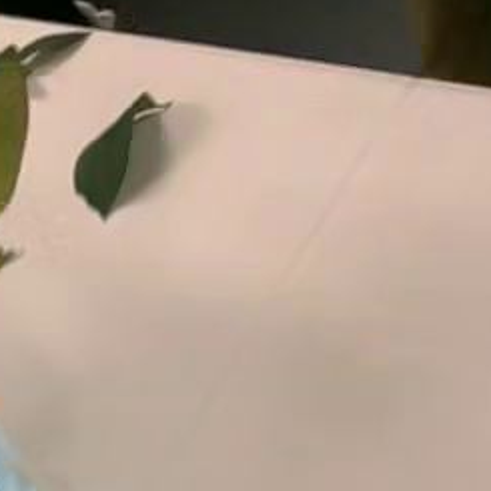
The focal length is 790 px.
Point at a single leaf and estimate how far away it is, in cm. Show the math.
Pixel: (119, 153)
Endpoints: (86, 201), (142, 94)
Span in the image = √((142 − 86)² + (201 − 94)²) = 121 px
Physical span ≈ 9.0 cm
Depth = focal length × physical span / span in the image = 790 × 9.0 / 121 = 58.8 cm
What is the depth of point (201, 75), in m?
0.64
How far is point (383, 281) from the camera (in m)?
0.45
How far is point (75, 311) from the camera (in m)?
0.52
